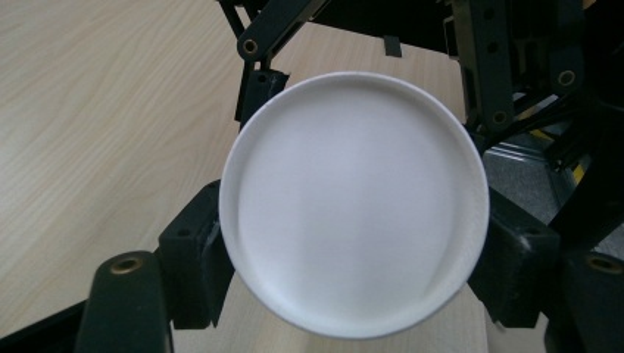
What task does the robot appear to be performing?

Grasping a round white object

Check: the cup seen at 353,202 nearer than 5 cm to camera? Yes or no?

no

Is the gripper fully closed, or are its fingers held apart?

The gripper is partly open, with its fingers held apart by an object between them.

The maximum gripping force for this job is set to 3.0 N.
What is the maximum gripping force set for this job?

3.0 N

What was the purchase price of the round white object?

The photo cannot show this.

